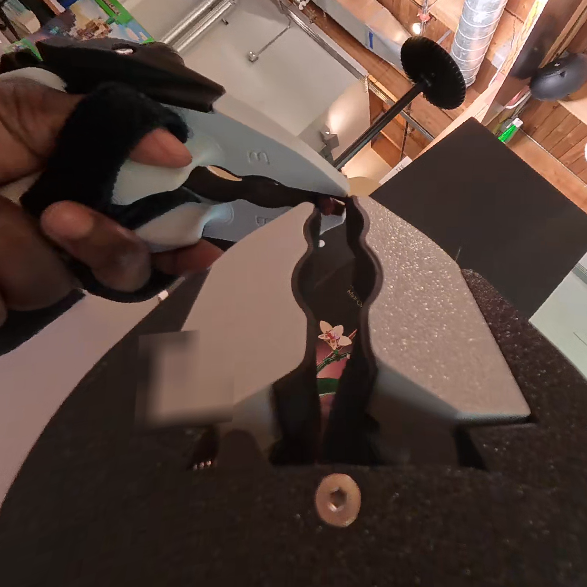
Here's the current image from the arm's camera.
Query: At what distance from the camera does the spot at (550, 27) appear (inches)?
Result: approximately 66.2 in
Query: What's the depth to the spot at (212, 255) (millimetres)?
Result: approximately 162 mm
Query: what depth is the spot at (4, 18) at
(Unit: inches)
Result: approximately 114.4 in
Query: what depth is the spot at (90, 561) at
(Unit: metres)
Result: approximately 0.053 m
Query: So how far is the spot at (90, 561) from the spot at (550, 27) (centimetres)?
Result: approximately 260.6 cm
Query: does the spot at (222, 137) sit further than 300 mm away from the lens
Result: no
